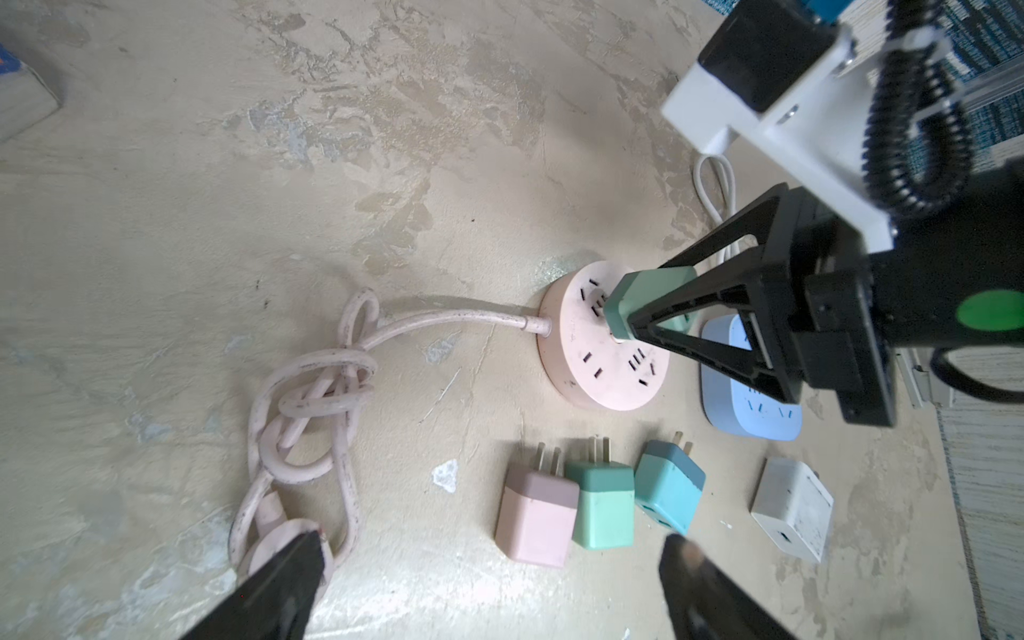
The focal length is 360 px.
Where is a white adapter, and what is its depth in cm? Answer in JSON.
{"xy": [793, 507], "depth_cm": 29.6}
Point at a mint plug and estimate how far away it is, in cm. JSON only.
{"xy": [604, 509], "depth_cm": 22.6}
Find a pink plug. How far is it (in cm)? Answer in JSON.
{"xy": [534, 515], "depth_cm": 20.6}
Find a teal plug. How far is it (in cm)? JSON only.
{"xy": [667, 488], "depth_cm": 25.1}
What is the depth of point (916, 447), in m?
0.470
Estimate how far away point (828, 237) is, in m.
0.134
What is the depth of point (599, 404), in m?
0.239
